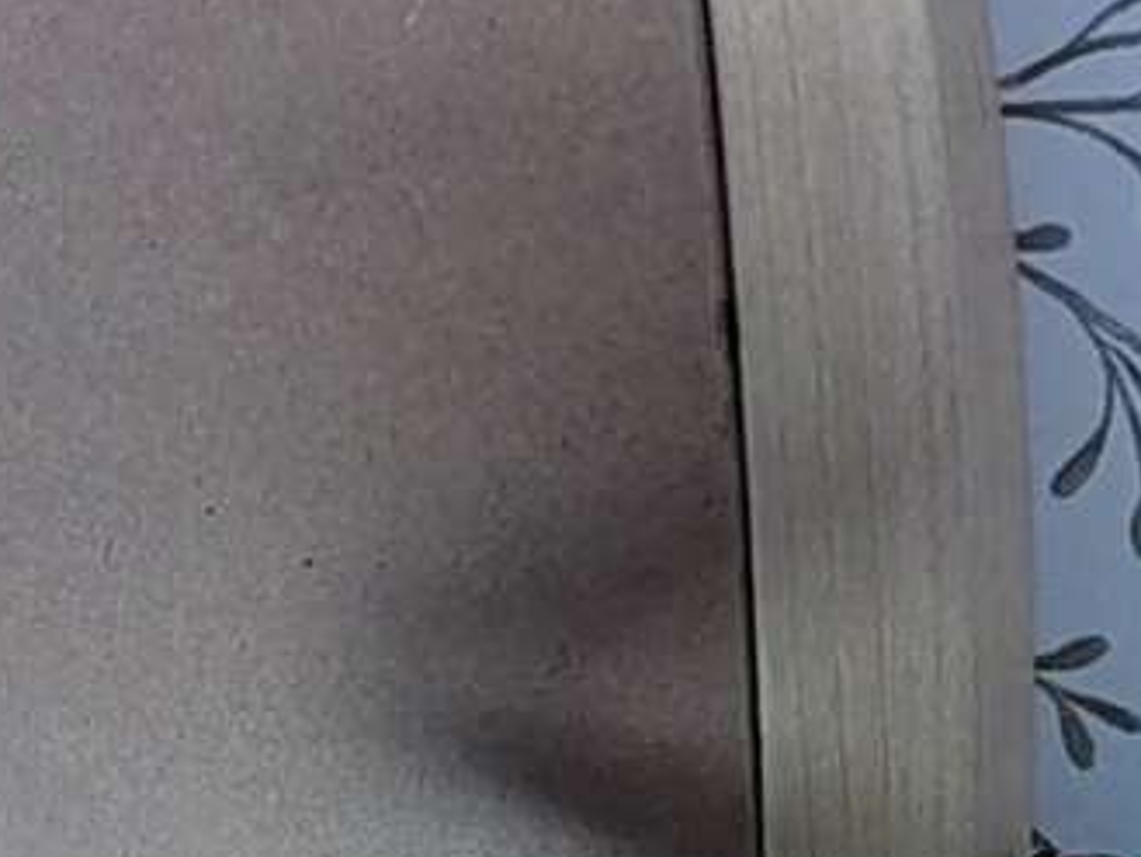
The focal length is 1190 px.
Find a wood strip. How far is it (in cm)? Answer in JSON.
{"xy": [882, 359], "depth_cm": 9.6}
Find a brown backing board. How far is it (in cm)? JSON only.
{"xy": [157, 376], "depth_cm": 14.5}
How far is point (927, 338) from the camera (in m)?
0.094
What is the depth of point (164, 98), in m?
0.144
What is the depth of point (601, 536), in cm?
11.0
